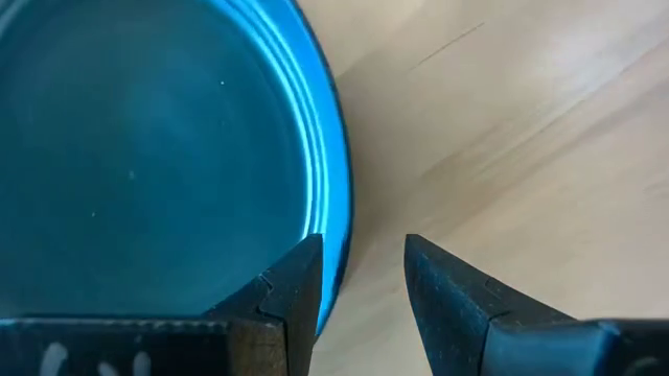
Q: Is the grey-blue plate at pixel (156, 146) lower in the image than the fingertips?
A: No.
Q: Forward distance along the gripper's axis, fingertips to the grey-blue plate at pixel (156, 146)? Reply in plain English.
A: 39 mm forward.
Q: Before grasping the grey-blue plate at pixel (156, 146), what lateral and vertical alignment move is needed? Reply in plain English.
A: 84 mm to the left and 25 mm up, then it's aligned.
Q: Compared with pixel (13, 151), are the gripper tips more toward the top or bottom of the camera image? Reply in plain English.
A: The gripper tips are nearer the bottom of the camera image than pixel (13, 151).
